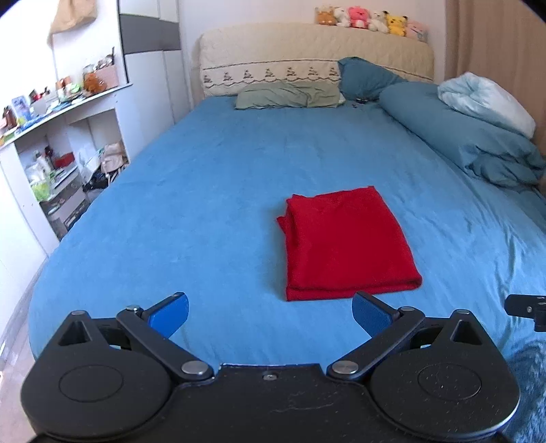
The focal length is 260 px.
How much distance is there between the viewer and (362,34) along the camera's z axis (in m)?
1.282

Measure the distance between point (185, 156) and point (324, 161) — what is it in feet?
1.518

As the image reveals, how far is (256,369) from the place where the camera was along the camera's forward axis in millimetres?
62

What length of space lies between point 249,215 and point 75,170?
42.56 inches

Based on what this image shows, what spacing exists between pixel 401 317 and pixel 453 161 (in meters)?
0.902

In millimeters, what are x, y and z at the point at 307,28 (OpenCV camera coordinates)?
(254, -1473, 1310)

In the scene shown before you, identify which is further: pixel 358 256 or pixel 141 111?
pixel 141 111

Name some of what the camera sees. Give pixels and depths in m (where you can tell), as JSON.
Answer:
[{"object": "red garment", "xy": [344, 243], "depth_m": 0.412}, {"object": "pale pillow", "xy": [488, 98]}, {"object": "green pillow", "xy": [290, 95], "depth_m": 1.289}, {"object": "blue bed sheet", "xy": [211, 191], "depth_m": 0.617}, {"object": "rolled blue duvet", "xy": [471, 136], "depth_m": 0.602}, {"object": "headboard", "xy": [314, 54], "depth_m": 1.408}]

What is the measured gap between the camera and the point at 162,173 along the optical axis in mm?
707

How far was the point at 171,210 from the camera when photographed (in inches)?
21.96

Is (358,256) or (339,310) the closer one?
(339,310)

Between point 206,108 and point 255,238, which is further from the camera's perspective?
point 206,108

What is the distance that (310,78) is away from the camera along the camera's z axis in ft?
4.921

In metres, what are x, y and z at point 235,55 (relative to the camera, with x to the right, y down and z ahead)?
(-0.249, -1.300, 1.449)

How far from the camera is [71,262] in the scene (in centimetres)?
39.9

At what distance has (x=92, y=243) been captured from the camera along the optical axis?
1.470 ft

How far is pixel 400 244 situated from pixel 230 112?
3.851ft

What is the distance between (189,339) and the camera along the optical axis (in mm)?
311
